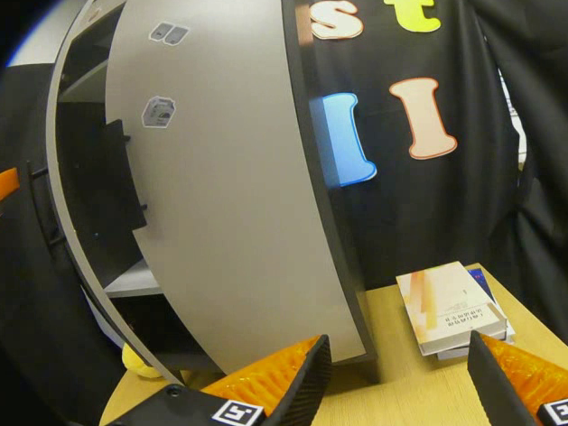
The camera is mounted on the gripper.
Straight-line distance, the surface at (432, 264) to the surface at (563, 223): 485 mm.
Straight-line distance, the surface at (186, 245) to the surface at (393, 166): 664 mm.
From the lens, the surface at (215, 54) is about 306 mm away.
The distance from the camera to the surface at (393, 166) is 807 mm.
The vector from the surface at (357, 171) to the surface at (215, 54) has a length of 571 mm.
